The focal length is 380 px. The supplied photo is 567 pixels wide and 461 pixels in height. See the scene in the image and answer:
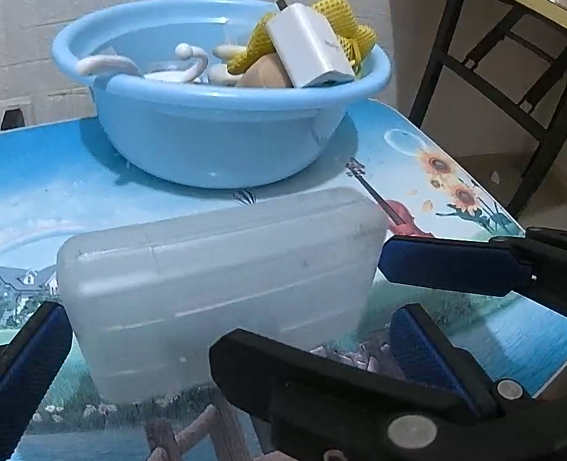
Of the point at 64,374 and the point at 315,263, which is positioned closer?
the point at 315,263

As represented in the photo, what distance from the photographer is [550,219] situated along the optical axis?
1.288 m

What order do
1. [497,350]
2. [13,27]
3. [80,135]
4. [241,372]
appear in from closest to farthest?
[241,372] → [497,350] → [80,135] → [13,27]

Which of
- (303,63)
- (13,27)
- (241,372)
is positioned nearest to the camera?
(241,372)

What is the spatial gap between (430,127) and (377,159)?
3.173ft

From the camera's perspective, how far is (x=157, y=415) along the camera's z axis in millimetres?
151

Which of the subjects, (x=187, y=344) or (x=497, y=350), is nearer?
(x=187, y=344)

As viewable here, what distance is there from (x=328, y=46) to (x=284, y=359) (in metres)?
0.170

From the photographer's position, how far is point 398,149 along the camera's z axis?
355 mm

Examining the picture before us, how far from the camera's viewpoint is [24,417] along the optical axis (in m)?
0.067

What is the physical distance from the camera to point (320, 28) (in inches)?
7.32

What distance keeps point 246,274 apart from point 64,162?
0.232 m

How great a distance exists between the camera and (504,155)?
4.768 feet

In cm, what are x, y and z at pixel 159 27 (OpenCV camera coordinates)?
(-11.8, -20.0, 32.3)

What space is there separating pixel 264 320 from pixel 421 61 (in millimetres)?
1043

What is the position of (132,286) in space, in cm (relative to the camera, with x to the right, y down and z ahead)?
(-4.0, 1.6, 9.6)

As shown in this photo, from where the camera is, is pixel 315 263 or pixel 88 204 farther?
pixel 88 204

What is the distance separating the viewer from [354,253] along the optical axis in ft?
0.432

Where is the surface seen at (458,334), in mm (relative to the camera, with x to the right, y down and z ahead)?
(107, 64, 210)

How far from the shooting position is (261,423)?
15.9cm

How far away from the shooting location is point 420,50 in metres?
0.921

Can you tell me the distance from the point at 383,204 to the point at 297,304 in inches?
7.11

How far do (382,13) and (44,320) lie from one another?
3.142 feet
